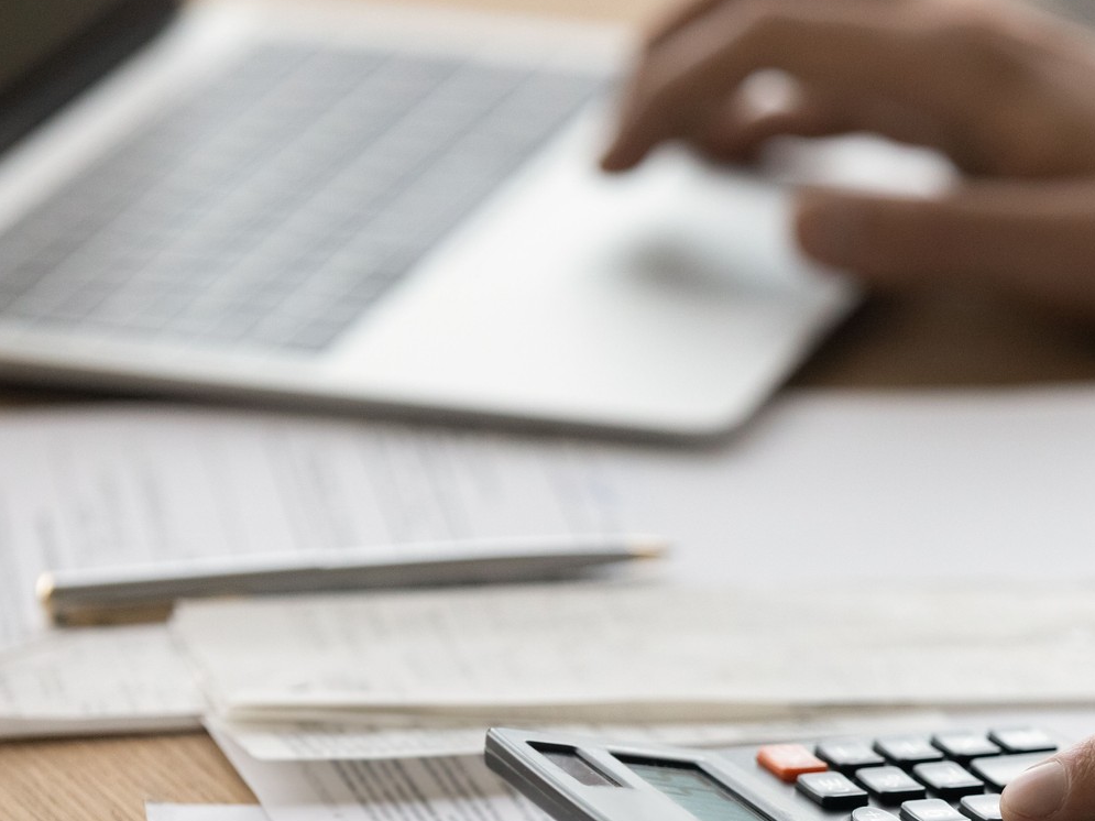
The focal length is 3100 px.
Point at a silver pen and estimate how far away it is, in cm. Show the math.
Pixel: (319, 575)
Opposite edges: (34, 593), (661, 549)
Size in the image = √((661 − 34)² + (593 − 549)²) = 629 px
True size ≈ 13.3 cm
Distance = focal length × true size / size in the image = 3100 × 13.3 / 629 = 65.5 cm
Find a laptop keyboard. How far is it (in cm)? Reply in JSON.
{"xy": [266, 197], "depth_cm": 83.6}
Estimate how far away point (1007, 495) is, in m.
0.733
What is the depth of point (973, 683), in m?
0.638
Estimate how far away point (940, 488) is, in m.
0.736
